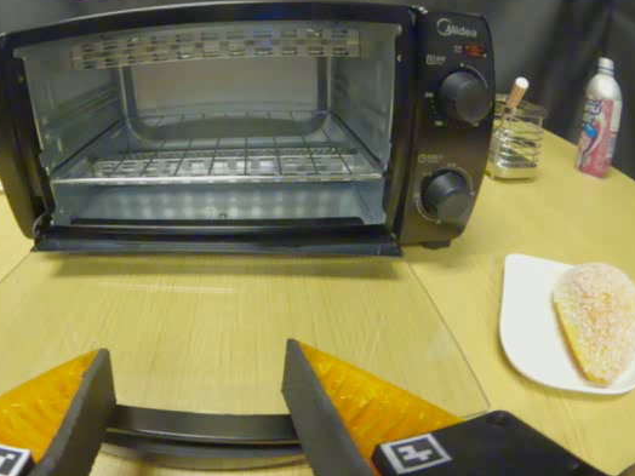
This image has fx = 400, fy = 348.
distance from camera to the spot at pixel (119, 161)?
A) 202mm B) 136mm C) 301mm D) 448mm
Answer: C)
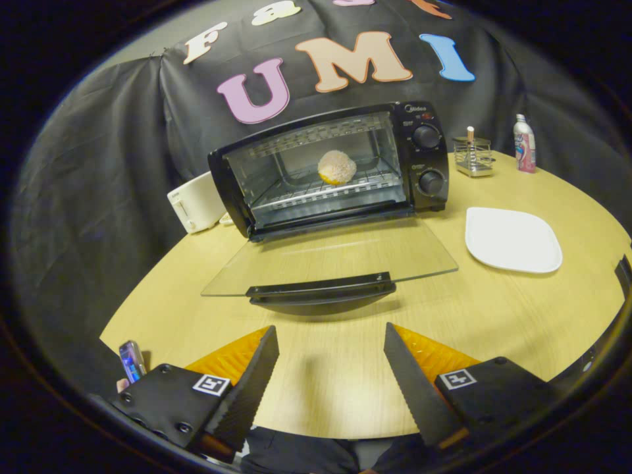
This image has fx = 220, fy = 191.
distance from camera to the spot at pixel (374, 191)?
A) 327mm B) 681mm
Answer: A)
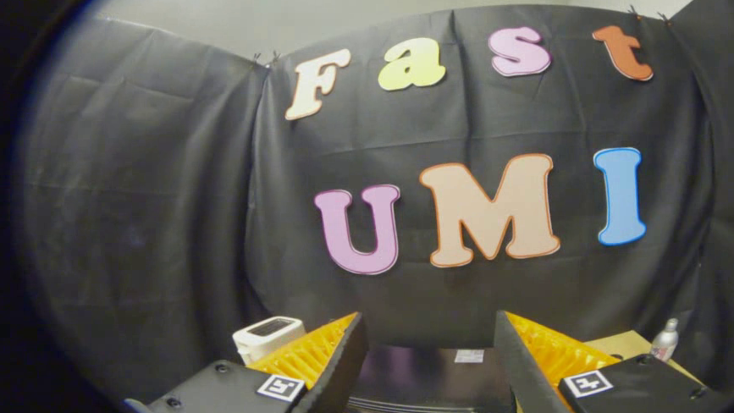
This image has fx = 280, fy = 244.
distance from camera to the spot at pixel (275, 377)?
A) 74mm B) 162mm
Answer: A)
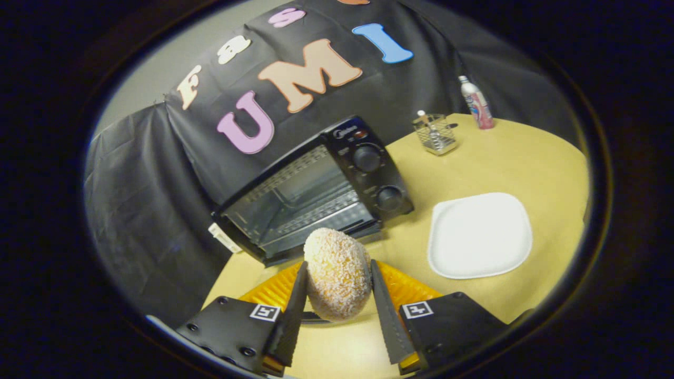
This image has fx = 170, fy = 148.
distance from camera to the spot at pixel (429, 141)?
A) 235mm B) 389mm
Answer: B)
